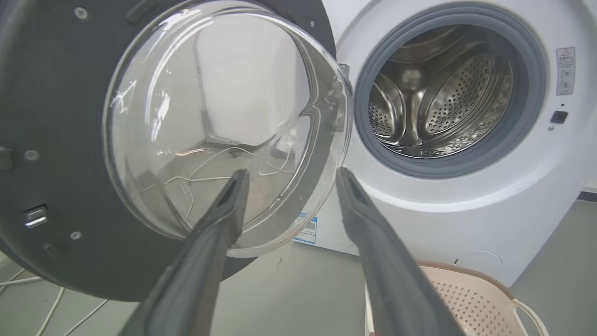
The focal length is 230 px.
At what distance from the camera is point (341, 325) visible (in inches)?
21.25

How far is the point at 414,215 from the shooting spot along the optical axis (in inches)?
22.01

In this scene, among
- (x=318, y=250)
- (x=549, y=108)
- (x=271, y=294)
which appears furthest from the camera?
(x=318, y=250)

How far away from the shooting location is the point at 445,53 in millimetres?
711

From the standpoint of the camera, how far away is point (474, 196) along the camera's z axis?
510mm

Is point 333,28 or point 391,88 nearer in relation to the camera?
point 333,28

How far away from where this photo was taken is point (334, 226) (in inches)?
25.57

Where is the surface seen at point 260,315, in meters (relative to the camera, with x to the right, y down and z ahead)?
(-0.089, 0.383, 0.565)

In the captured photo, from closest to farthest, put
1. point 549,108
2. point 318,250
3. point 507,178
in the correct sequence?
1. point 549,108
2. point 507,178
3. point 318,250

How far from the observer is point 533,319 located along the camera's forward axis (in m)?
0.38

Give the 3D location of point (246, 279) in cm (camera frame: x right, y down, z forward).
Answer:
(-14.2, 33.7, 65.1)

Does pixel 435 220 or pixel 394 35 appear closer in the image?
pixel 394 35

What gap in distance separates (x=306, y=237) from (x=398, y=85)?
0.60 m

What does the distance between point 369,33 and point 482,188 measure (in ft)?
1.36

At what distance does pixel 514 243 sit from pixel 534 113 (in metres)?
0.32

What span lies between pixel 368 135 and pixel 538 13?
34.3 centimetres

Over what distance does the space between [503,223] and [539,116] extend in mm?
246

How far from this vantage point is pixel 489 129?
18.59 inches

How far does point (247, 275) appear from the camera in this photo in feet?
2.17

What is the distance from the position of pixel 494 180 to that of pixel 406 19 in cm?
38.4

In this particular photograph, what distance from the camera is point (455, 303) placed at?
0.52 meters

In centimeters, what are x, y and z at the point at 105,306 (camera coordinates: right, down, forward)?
(-50.0, 38.0, 57.5)

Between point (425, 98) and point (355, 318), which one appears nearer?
point (355, 318)
